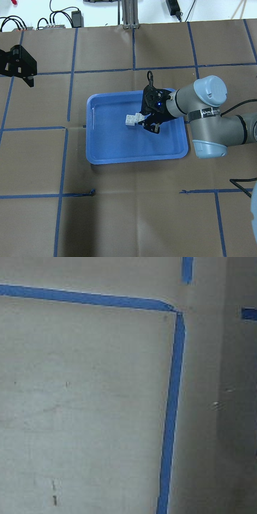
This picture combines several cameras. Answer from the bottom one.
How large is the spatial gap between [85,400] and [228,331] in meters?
0.150

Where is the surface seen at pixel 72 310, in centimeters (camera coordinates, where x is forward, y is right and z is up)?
(52.6, -5.3, 7.1)

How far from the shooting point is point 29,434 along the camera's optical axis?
0.540 metres

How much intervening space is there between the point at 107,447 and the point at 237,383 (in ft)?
0.449

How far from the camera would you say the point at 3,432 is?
0.542m

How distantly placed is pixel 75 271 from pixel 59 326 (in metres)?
0.053

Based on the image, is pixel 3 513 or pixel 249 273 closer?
pixel 249 273

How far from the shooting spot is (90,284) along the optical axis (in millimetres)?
522

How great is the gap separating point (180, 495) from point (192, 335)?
0.152 metres

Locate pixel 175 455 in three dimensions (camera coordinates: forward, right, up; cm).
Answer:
(53.3, 4.5, -6.6)

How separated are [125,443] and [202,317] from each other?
140 millimetres

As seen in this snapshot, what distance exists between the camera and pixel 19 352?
53.3 cm

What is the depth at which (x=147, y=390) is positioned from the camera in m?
0.528

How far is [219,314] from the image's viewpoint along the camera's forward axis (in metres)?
0.516

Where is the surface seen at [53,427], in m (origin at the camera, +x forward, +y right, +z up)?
(0.538, -0.071, -0.039)

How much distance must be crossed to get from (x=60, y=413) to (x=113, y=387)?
5.6cm

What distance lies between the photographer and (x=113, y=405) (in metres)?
0.532

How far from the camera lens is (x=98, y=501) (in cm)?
54.2

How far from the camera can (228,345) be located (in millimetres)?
519

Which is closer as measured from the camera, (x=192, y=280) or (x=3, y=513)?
(x=192, y=280)
